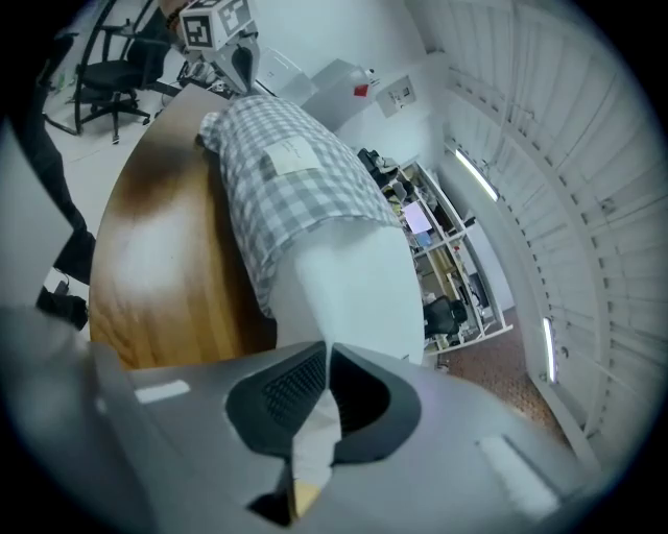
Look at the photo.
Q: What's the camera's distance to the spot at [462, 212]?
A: 125.4in
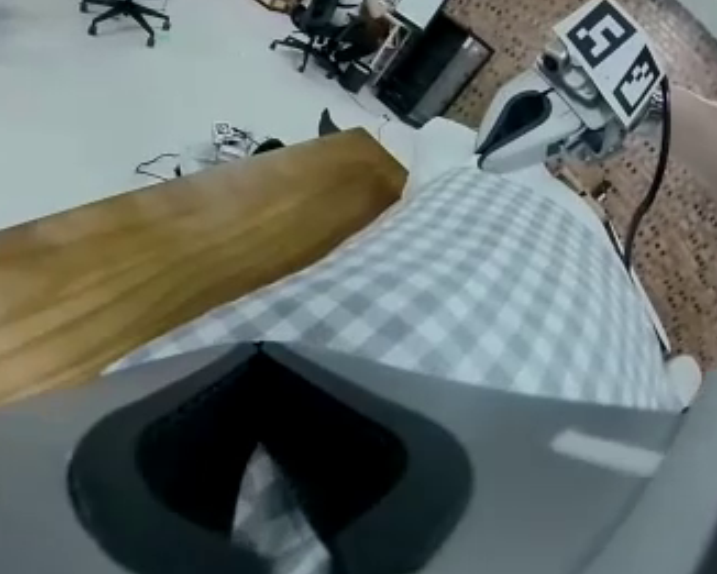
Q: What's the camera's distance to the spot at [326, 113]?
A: 53.5in
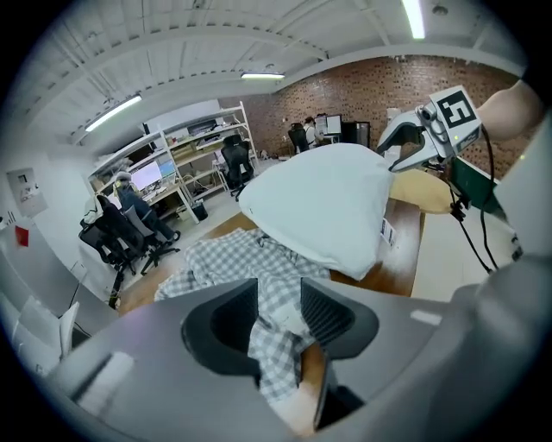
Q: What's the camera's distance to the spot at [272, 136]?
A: 169.3in
